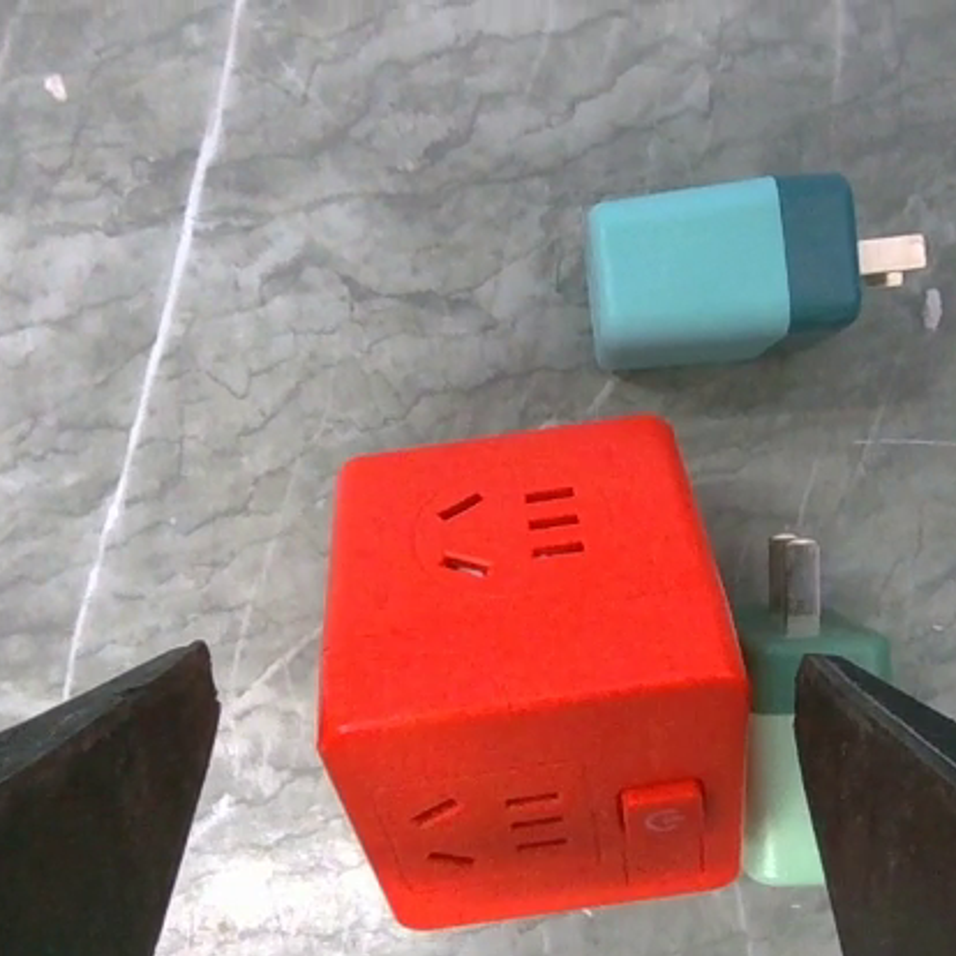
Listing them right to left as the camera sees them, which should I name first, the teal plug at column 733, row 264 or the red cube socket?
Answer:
The teal plug.
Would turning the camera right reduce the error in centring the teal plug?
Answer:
Yes.
